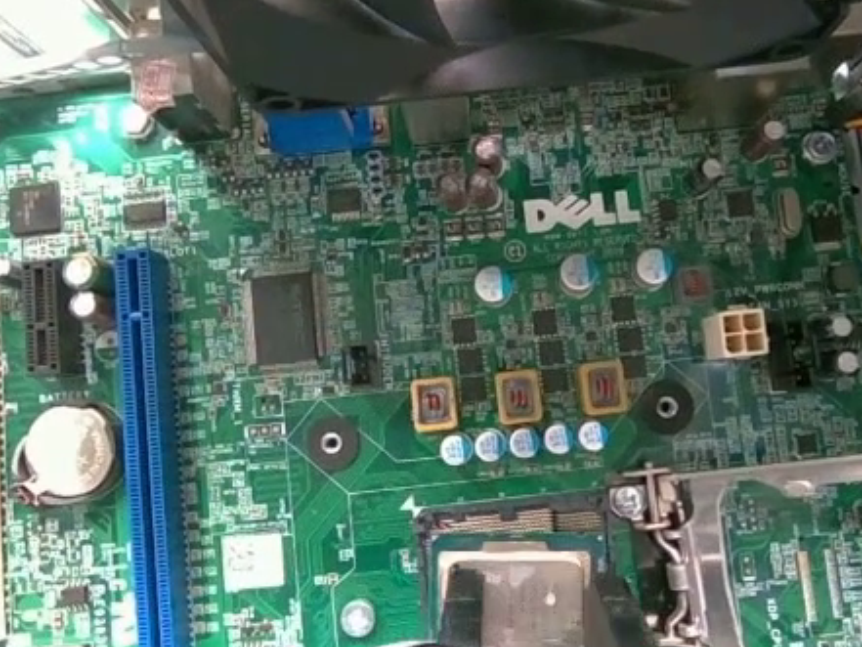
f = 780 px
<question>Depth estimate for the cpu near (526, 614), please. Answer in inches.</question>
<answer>That's 6.2 in.</answer>
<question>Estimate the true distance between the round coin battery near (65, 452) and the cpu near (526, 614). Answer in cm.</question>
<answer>About 10.3 cm, straight-line.</answer>
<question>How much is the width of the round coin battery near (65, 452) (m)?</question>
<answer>About 0.023 m, judging by the image.</answer>
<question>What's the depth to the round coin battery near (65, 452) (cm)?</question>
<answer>I'd estimate 16.4 cm.</answer>
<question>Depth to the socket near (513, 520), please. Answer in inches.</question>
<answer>6.5 in from the camera.</answer>
